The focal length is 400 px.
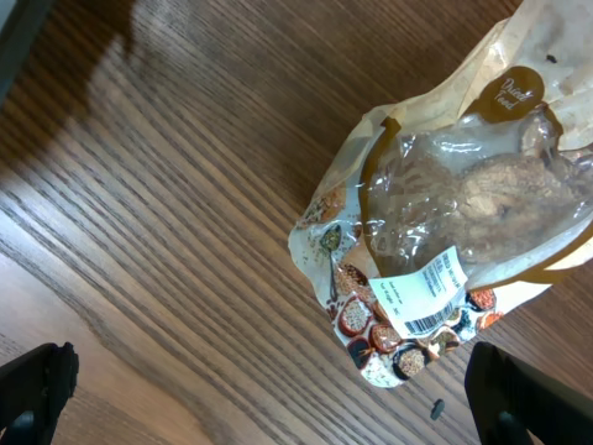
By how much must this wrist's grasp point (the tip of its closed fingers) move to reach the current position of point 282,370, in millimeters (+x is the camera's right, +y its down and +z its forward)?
(0, 45, 119)

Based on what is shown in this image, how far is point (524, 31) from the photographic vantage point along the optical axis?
160 millimetres

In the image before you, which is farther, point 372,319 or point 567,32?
point 372,319

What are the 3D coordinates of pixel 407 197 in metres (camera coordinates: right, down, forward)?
(0.041, -0.010, 0.155)

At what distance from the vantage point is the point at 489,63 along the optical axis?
168 mm

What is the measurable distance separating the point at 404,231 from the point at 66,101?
6.10 inches

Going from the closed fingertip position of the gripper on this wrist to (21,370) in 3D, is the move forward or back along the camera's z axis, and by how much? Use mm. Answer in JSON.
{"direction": "back", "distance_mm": 19}

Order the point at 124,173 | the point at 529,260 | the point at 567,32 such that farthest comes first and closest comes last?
1. the point at 529,260
2. the point at 124,173
3. the point at 567,32

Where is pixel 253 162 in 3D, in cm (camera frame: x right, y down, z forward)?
(-2.0, -2.7, 18.3)

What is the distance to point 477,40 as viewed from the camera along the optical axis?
177mm

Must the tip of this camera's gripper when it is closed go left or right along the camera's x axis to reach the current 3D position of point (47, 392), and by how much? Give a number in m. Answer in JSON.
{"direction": "left", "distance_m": 0.047}

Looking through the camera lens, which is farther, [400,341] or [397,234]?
[400,341]

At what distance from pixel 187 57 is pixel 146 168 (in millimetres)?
52

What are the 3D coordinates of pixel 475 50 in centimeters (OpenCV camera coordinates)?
(7.5, -7.2, 17.3)

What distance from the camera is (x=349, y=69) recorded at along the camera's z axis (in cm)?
17.6

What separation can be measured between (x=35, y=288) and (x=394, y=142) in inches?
7.22

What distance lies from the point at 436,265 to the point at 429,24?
10.2 centimetres

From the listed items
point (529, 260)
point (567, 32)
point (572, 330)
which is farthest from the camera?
point (572, 330)

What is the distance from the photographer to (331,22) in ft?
0.56

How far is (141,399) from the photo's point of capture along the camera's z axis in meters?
0.21

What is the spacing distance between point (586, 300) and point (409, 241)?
12.2 cm

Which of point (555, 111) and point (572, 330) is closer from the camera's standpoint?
point (555, 111)

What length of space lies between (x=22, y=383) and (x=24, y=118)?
0.14 m

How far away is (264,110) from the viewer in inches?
6.99

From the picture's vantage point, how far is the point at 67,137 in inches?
6.85

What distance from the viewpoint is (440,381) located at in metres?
0.22

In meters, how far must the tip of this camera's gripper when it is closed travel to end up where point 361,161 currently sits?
0.09
